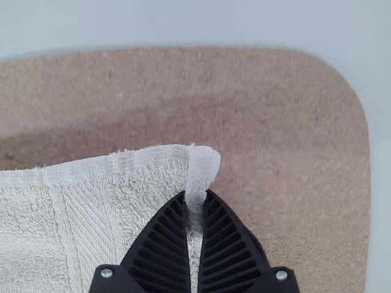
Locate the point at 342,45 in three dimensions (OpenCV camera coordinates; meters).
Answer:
(0.081, -0.061, 0.165)

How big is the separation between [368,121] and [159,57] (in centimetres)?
11.4

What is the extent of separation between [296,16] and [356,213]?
0.364 feet

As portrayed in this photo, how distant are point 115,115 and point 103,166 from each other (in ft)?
0.083

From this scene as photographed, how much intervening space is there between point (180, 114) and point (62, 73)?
6.6 cm

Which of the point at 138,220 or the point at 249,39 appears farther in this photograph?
the point at 249,39

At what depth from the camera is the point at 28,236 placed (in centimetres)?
13.9

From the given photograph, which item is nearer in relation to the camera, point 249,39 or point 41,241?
point 41,241

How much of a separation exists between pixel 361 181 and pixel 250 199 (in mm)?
59

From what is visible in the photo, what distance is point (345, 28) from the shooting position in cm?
16.7

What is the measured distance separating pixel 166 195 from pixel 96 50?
8.2 cm

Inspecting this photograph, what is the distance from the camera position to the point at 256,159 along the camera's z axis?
15.2cm

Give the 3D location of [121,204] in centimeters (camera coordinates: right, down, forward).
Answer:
(-3.4, 2.2, 14.3)

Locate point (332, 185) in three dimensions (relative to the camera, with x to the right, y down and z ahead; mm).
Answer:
(64, 15, 151)

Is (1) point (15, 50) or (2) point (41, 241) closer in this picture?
(2) point (41, 241)

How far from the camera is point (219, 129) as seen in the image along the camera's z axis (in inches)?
6.02

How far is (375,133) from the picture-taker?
0.521ft

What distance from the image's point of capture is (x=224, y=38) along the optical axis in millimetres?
163

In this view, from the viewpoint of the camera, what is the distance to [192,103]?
15.4cm

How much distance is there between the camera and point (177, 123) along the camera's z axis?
153mm

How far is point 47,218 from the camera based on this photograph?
140mm
